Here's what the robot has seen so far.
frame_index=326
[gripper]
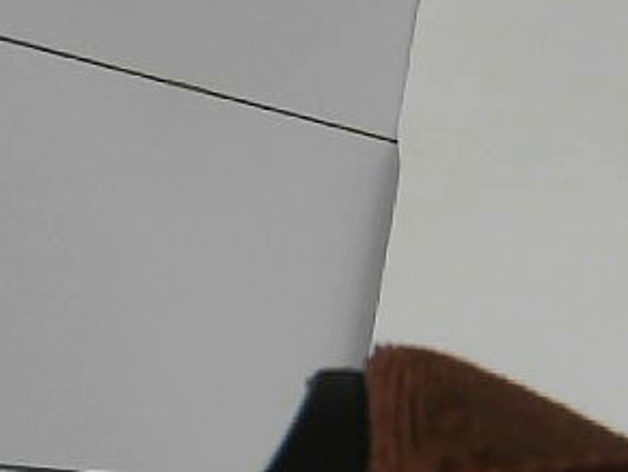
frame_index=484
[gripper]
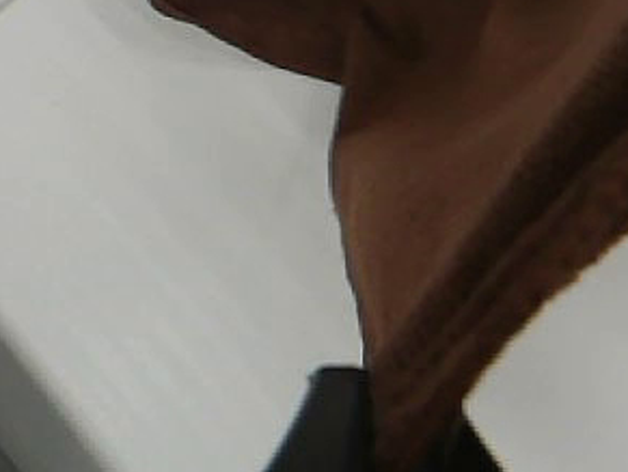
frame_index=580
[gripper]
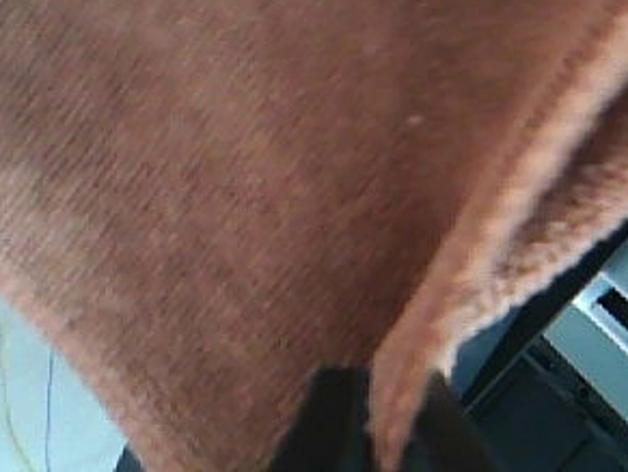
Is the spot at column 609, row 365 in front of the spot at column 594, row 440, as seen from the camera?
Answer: No.
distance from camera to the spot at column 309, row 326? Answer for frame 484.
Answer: About 19in.
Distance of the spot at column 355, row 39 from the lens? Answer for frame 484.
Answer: About 18in.
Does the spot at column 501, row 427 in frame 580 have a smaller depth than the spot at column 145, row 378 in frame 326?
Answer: Yes.
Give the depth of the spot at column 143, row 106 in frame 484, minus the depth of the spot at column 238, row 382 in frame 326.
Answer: -23in.
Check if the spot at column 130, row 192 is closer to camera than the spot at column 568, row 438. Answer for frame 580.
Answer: Yes.
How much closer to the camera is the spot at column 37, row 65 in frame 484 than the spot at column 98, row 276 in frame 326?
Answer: 20in.
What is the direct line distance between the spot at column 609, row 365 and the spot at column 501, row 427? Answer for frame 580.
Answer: About 3in.
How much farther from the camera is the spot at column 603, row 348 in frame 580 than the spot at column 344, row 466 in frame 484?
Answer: 12in.
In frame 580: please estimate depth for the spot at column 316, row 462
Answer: About 4in.
